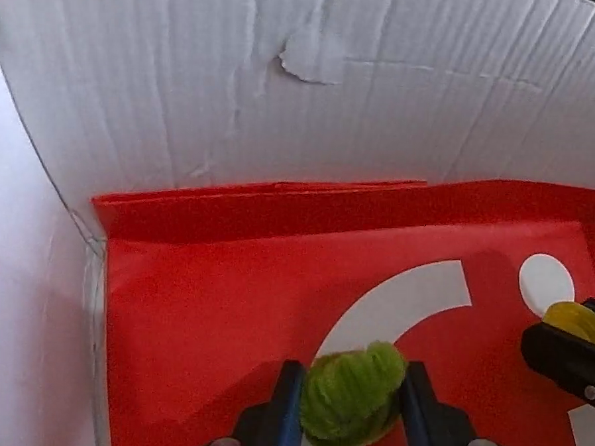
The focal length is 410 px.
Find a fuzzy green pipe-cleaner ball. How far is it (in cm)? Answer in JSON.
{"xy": [350, 403], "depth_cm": 10.0}
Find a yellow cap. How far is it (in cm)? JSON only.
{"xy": [574, 323], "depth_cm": 14.8}
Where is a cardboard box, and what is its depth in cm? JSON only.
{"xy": [194, 89], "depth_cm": 8.9}
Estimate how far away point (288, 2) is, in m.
0.076
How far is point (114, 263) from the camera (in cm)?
12.8
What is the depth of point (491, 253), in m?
0.168
